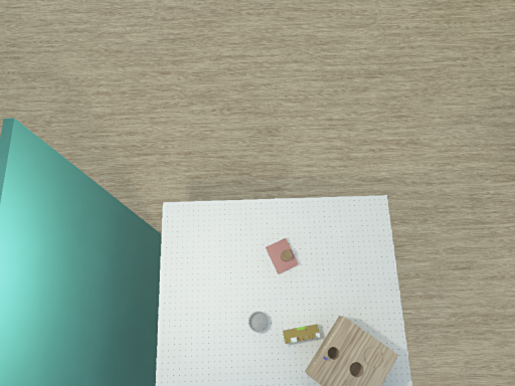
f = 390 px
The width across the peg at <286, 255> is 3.2 cm.
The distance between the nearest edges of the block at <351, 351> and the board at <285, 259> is 18.6 cm.
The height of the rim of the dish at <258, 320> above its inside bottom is 1.6 cm.
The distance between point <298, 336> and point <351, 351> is 14.9 cm.
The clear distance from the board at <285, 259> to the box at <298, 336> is 15.8 cm.
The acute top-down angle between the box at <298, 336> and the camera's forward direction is 81 deg.
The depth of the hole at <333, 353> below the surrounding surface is 4.9 cm.
